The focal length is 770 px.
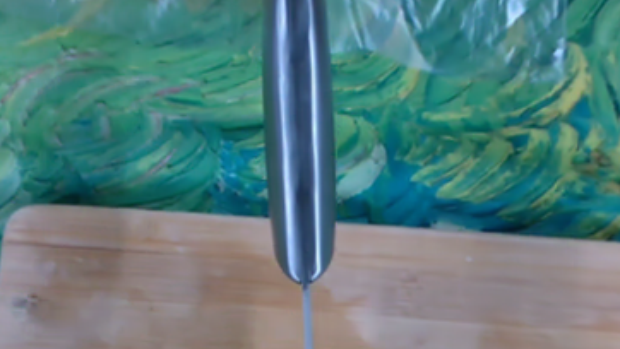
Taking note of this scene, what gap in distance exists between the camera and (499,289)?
0.339m

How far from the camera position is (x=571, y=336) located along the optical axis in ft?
1.104

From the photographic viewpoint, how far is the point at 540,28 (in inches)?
15.11

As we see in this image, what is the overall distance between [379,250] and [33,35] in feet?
0.611

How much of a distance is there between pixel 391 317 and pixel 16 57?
205 mm

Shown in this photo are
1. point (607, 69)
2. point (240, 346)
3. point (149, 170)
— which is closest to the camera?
point (240, 346)

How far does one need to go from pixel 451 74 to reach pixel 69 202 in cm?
18.2

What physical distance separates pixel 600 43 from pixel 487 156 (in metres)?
0.080

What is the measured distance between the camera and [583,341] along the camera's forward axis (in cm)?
33.6

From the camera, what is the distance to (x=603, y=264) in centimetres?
34.3

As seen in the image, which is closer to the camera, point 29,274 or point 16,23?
point 29,274

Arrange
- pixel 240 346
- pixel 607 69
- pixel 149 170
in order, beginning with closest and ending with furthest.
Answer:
1. pixel 240 346
2. pixel 149 170
3. pixel 607 69

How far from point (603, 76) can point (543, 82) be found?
29mm

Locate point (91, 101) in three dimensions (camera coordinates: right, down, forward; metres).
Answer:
(-0.101, -0.035, 0.368)

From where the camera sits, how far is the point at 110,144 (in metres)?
0.361

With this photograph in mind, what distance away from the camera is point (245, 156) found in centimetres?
35.9

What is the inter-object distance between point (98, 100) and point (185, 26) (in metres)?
0.053

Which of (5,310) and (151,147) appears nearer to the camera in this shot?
(5,310)

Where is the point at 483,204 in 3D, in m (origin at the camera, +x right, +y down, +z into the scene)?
(0.075, 0.012, 0.359)

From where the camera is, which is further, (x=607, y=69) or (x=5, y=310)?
(x=607, y=69)

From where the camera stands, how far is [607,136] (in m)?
0.372

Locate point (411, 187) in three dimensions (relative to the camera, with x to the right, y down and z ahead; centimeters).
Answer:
(4.3, 0.4, 35.9)

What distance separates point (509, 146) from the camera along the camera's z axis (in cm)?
36.8
